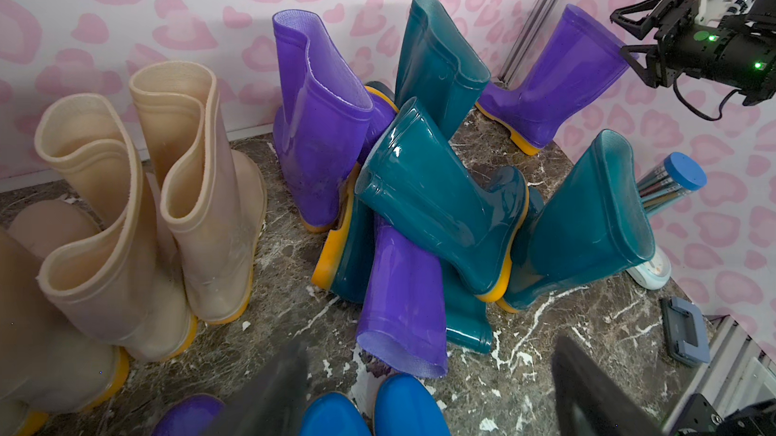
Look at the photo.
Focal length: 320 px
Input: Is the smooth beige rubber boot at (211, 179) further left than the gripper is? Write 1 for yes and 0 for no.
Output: 1
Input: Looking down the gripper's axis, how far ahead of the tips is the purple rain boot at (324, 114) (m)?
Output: Approximately 0.246 m.
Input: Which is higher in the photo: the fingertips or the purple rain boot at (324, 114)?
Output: The purple rain boot at (324, 114).
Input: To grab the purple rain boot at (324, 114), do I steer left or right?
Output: Left.
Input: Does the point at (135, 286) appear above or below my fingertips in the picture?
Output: Above.
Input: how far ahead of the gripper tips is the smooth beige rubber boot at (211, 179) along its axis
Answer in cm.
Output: Approximately 13.1 cm.
